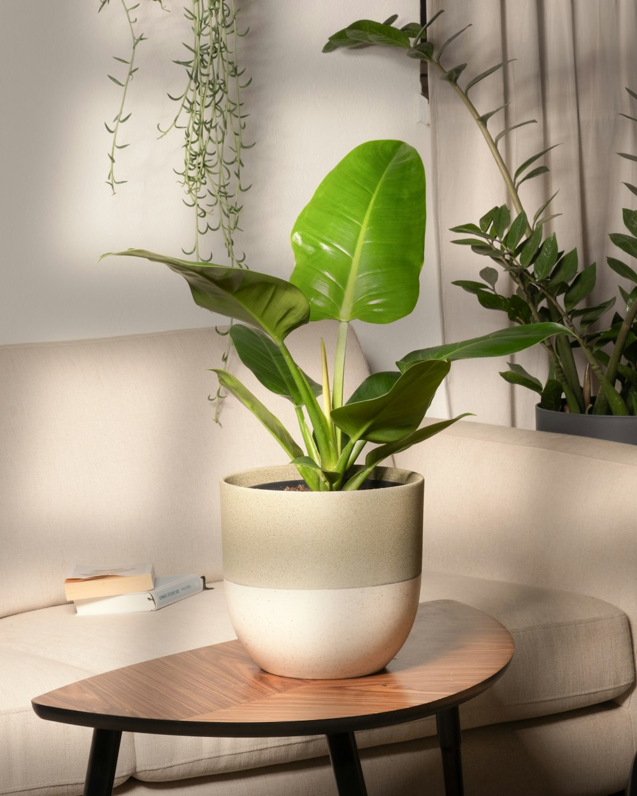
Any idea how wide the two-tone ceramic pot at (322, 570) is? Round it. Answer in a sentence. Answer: The width of the two-tone ceramic pot at (322, 570) is 0.3 m.
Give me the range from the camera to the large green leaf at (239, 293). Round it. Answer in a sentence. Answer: Measured from the camera, the large green leaf at (239, 293) is 2.0 m away.
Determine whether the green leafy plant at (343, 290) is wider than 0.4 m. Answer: Yes
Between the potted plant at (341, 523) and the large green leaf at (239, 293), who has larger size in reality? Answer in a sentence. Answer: Comparing the potted plant at (341, 523) and the large green leaf at (239, 293), the one that measures more along its longest axis is the potted plant.
